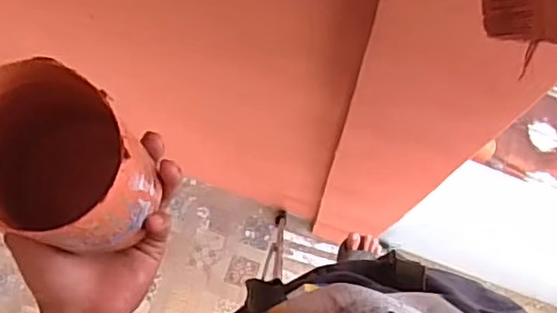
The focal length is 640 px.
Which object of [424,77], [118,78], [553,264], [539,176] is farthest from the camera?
[539,176]

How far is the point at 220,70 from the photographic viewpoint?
2.281m

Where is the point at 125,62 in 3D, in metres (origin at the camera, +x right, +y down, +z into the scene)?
(-0.504, -0.304, 2.319)

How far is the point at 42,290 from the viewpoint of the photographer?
0.440m

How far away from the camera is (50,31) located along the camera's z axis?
224.0 cm

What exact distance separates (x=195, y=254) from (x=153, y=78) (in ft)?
2.103

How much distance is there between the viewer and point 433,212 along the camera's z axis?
93.52 inches

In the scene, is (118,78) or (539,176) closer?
(118,78)

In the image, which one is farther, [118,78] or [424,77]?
[118,78]

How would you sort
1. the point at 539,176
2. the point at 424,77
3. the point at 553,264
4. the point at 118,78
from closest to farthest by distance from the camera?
the point at 424,77 → the point at 553,264 → the point at 118,78 → the point at 539,176

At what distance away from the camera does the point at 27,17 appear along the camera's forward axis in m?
2.209

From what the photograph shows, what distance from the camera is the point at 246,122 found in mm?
2351

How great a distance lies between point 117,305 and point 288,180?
6.278 feet

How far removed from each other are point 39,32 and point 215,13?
56.6 centimetres

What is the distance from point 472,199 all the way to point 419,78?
5.283 feet

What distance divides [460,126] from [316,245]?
124.6cm

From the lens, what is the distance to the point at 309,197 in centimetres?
233.1

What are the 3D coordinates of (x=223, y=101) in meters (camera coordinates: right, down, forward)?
(-0.184, -0.184, 2.351)

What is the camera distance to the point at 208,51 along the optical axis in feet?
7.391

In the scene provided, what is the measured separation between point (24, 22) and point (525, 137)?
1930 millimetres

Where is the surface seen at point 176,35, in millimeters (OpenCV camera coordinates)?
(-321, -384, 2243)

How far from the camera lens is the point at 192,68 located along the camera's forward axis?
2298 millimetres
